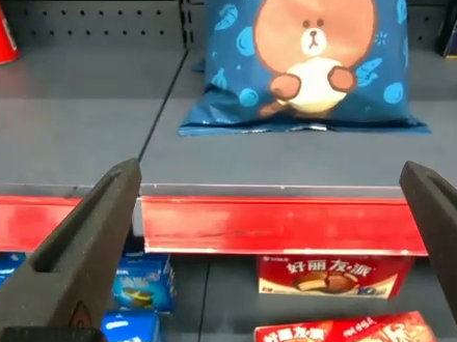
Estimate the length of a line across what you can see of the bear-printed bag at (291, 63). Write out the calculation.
Actual size ≈ 15.8 cm
Endpoints: (203, 65), (408, 62)
Apparent size = sqrt((408 - 203)^2 + (65 - 62)^2) = 205 px
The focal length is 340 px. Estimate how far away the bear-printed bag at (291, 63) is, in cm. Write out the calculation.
Distance from the camera = focal length * actual size / apparent size = 340 * 15.8 / 205 = 26.2 cm
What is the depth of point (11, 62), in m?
0.42
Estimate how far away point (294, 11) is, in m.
0.23
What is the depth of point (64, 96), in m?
0.34
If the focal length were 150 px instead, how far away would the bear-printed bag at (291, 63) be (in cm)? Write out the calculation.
Distance from the camera = focal length * actual size / apparent size = 150 * 15.8 / 205 = 11.6 cm
